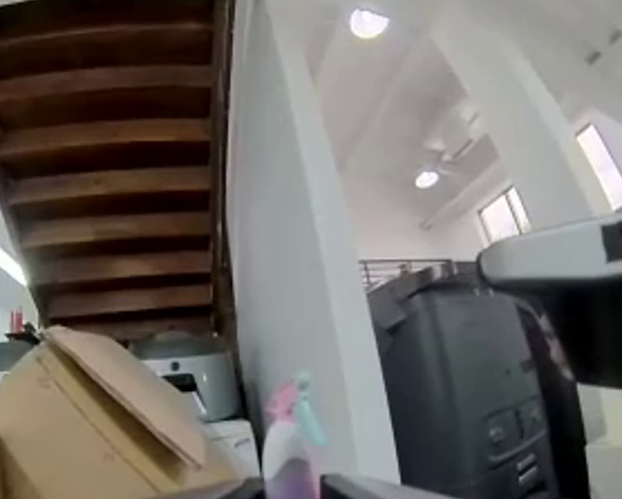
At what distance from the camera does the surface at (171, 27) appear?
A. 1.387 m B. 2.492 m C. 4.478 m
A.
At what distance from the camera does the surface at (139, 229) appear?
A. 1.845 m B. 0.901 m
A.
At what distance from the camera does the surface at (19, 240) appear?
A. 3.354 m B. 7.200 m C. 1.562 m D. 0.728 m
C.
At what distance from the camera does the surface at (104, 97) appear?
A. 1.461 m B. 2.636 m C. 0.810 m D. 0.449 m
A.
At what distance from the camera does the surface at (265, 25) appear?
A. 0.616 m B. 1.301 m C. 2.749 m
B.
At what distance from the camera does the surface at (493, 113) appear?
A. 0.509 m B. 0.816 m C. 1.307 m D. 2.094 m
C.
